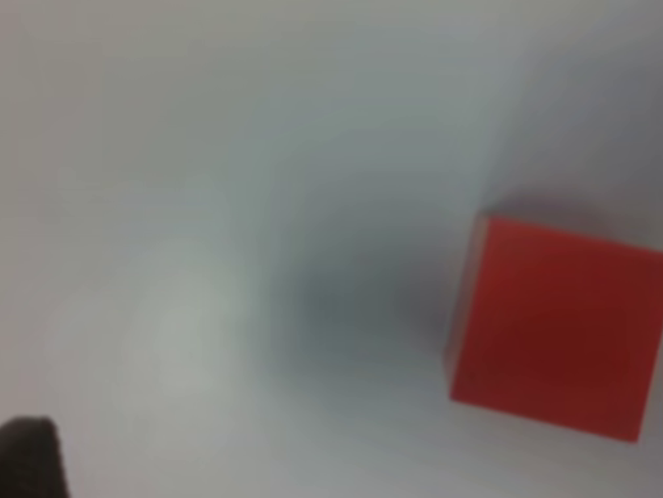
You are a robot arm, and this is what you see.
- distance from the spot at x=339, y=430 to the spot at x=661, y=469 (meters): 0.082
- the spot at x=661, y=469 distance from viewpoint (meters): 0.202
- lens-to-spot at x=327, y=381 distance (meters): 0.208
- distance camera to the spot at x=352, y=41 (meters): 0.206
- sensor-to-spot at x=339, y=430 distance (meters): 0.208
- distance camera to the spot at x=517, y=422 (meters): 0.204
